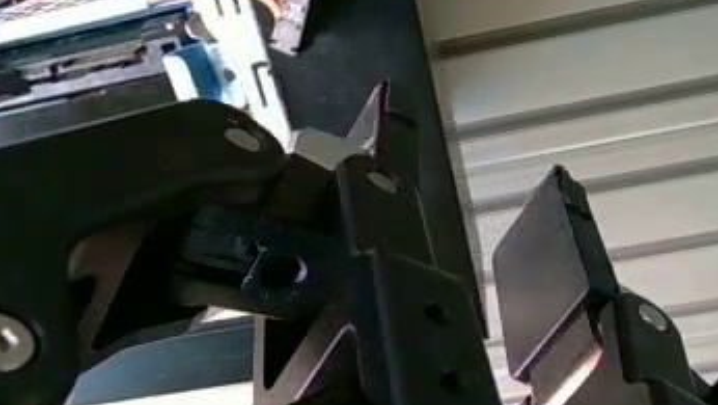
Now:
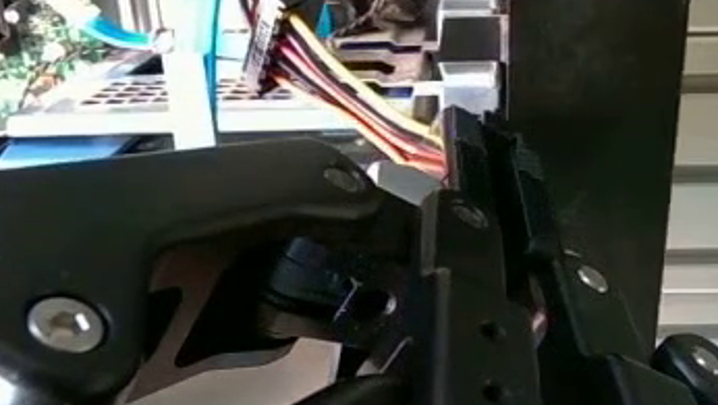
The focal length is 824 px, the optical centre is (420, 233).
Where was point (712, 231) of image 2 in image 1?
[624, 74]
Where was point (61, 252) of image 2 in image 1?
on the gripper
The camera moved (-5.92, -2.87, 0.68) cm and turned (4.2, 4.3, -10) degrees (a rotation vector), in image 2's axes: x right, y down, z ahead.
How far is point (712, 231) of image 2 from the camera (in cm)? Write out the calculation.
Match in image 1: (624, 74)
Lens distortion: small
Without the rotation = (624, 74) rotated by (-4.2, -4.3, 10) degrees = (577, 169)
Parallax in x = 577 - 712 = -135 px
Pixels from centre = 577 - 420 = 157 px
Depth = (focal length * move right - pixels from centre * move ahead) / parallax = (824 * (-5.92) - 157 * 0.68) / (-135) = (-4878.08 - 106.76) / (-135) = -4984.84 / (-135) = 36.9 cm
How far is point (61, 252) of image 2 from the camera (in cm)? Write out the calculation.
Match in image 1: it moves with the camera, so can't triangulate
Depth by eye ≈ 8.2 cm
